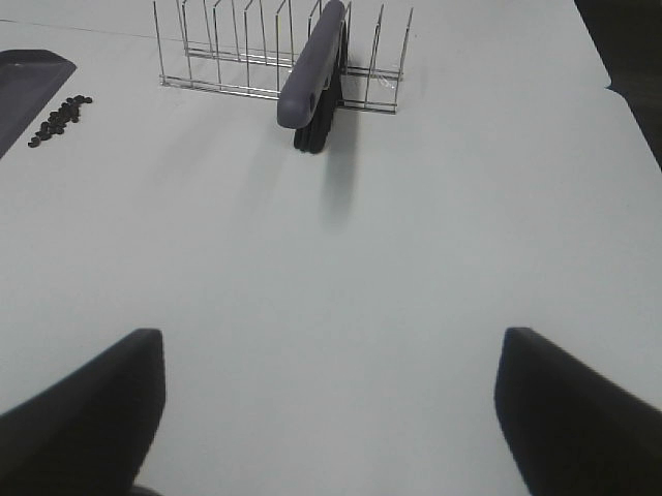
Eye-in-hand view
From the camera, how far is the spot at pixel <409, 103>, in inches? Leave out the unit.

25.9

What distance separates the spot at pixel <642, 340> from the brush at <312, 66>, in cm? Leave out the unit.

36.1

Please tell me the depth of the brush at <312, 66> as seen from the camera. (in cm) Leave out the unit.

45.4

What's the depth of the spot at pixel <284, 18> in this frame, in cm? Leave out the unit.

80.3

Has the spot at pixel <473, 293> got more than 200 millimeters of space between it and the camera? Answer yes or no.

yes

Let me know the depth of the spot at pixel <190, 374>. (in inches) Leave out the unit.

15.4

